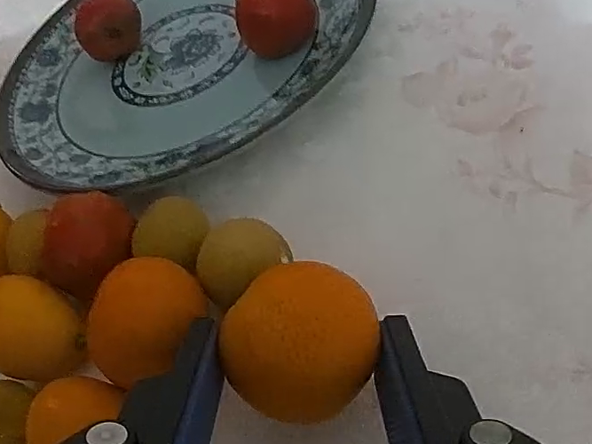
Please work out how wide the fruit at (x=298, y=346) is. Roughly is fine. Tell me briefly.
The width of the fruit at (x=298, y=346) is 3 cm.
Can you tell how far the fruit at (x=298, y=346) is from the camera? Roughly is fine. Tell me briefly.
From the lens, the fruit at (x=298, y=346) is about 10 cm away.
